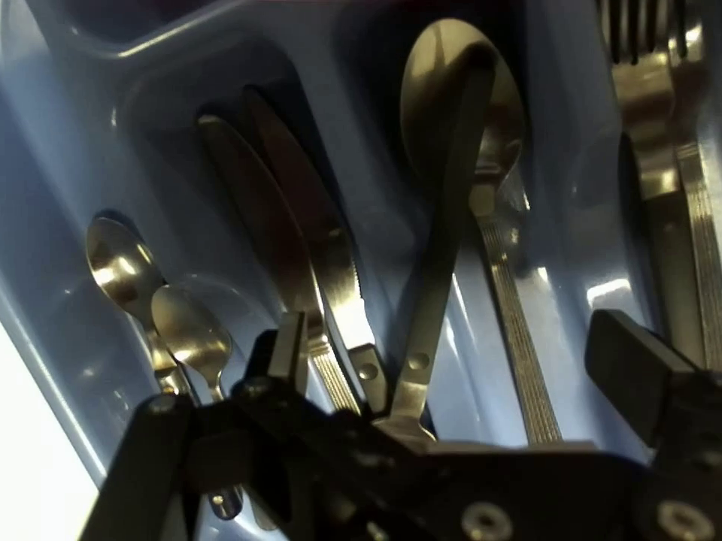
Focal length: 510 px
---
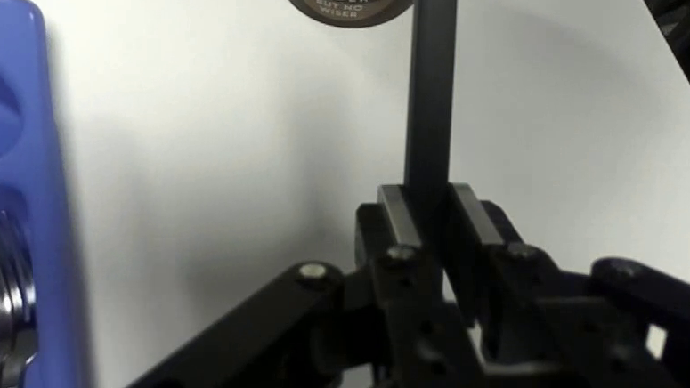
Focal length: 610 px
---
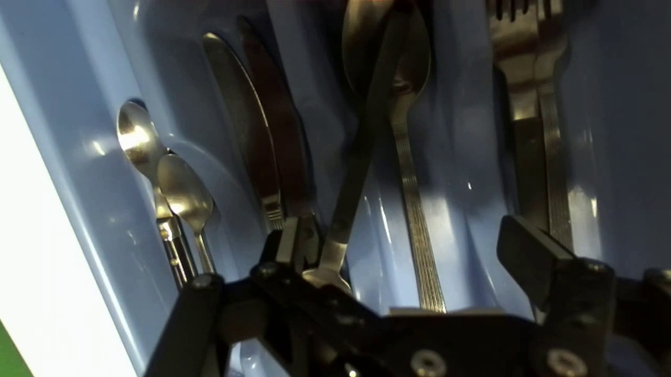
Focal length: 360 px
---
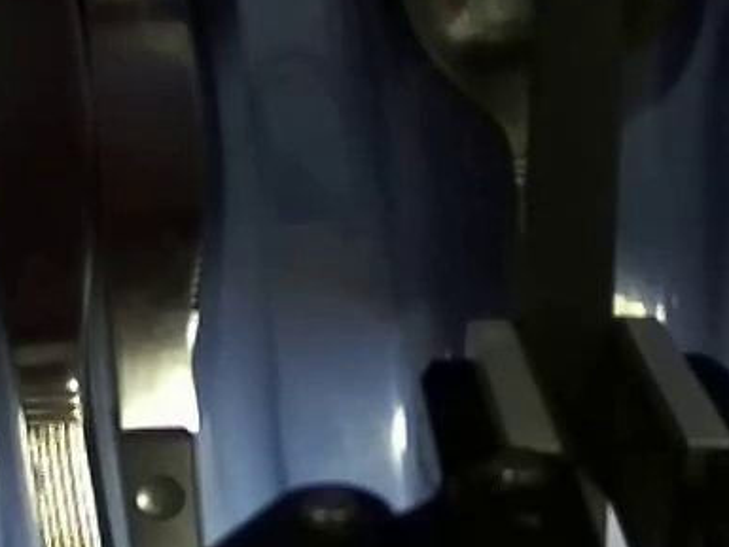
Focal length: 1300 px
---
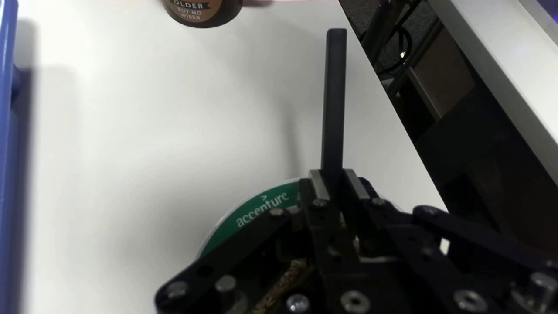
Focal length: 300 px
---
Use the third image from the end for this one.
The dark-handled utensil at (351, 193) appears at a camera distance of 186 millimeters.
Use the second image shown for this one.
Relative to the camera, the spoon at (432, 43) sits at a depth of 166 millimeters.
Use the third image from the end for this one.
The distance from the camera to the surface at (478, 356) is 78 millimeters.
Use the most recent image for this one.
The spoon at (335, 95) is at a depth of 168 millimeters.
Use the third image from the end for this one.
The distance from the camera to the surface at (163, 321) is 225 millimeters.
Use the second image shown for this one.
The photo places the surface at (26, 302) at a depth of 264 millimeters.
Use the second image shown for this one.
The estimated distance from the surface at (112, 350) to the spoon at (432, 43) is 198 millimeters.
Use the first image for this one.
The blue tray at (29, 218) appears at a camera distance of 204 millimeters.
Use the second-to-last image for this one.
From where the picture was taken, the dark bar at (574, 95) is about 163 millimeters away.
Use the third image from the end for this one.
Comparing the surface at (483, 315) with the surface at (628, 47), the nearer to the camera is the surface at (483, 315).
